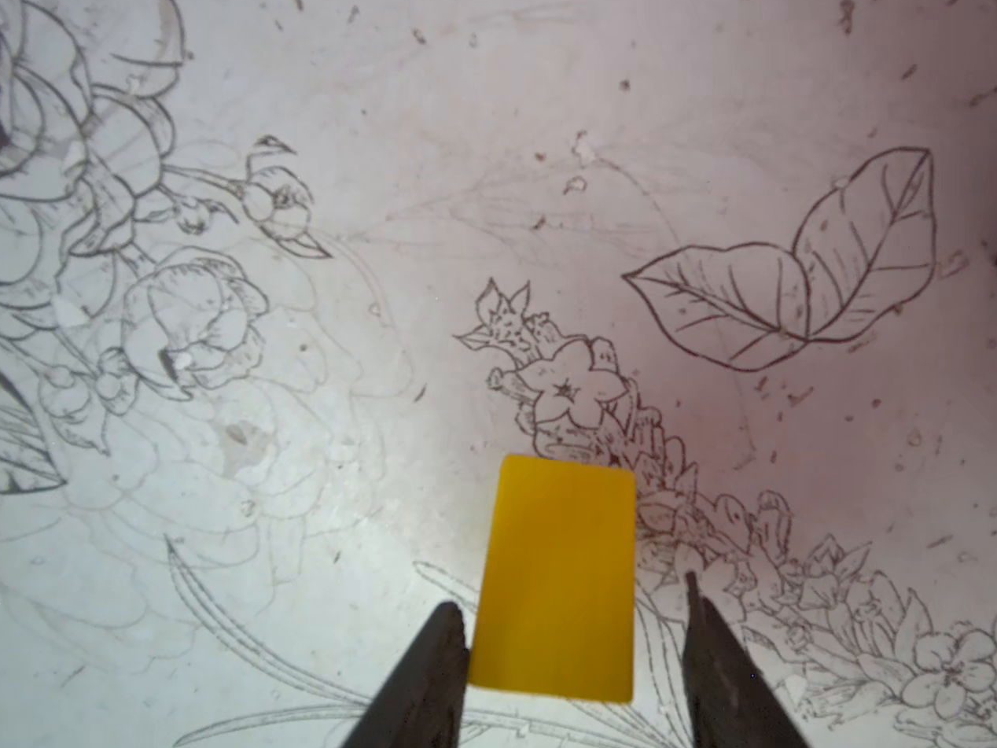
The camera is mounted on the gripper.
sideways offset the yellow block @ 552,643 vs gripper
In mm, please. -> 4 to the left
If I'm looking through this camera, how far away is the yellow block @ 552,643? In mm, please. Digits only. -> 92
